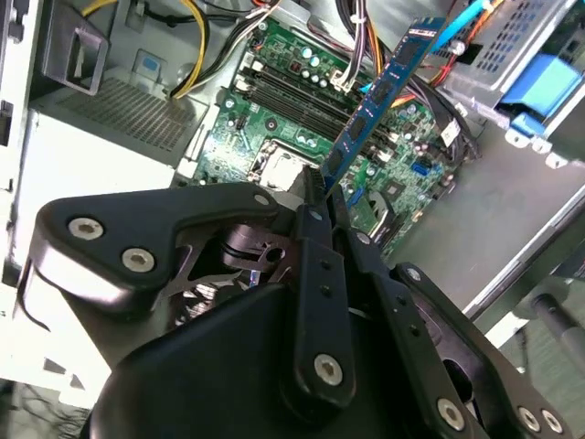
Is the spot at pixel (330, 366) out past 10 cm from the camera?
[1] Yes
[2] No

[2] No

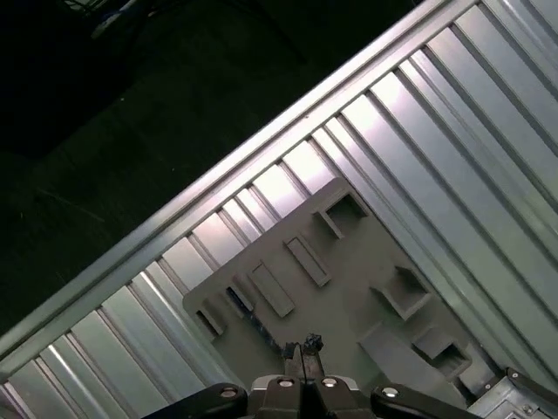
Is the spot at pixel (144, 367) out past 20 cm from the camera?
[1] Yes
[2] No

[1] Yes

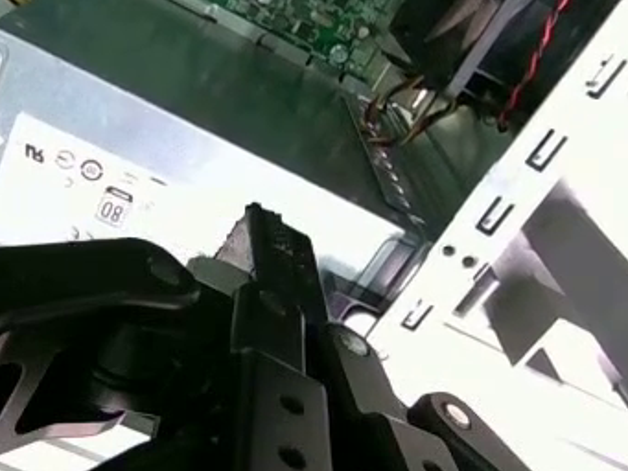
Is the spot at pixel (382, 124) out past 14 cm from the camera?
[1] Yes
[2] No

[1] Yes

